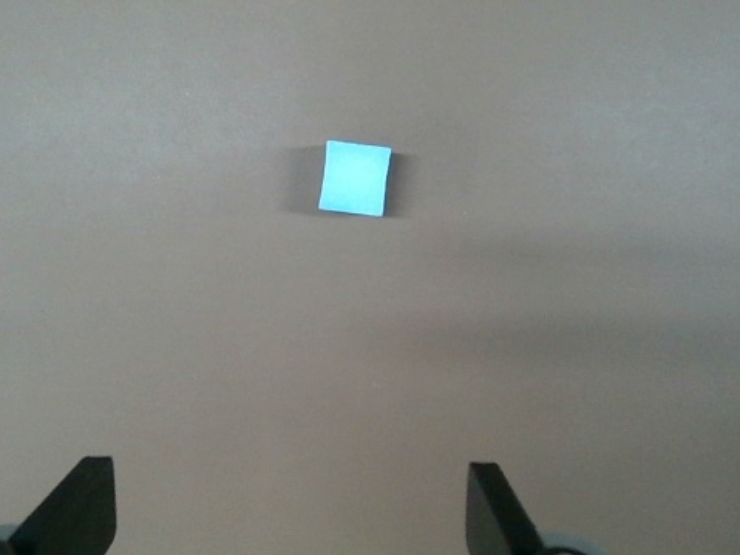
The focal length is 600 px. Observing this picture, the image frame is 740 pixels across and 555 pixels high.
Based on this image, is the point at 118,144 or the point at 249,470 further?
the point at 249,470

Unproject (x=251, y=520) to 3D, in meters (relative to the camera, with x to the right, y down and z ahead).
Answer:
(-0.130, 0.265, 0.647)

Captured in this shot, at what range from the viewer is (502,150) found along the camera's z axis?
23.43 inches

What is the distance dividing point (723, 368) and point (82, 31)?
72.9 centimetres

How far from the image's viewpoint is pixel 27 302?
0.598 metres

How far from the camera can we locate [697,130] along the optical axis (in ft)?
1.969

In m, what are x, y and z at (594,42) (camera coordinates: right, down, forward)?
(0.213, -0.225, 0.582)

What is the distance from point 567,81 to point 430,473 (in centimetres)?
42.2

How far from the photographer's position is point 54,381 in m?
0.613

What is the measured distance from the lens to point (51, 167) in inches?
22.72

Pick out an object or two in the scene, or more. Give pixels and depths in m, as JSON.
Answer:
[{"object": "blue block", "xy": [356, 177], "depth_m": 0.536}]

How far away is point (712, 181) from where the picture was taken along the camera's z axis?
609mm

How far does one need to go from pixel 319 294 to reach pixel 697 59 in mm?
431

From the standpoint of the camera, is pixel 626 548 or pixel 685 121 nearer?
pixel 685 121

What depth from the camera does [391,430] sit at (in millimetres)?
637

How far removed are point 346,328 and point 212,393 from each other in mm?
158

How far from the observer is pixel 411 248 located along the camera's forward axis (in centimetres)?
60.7
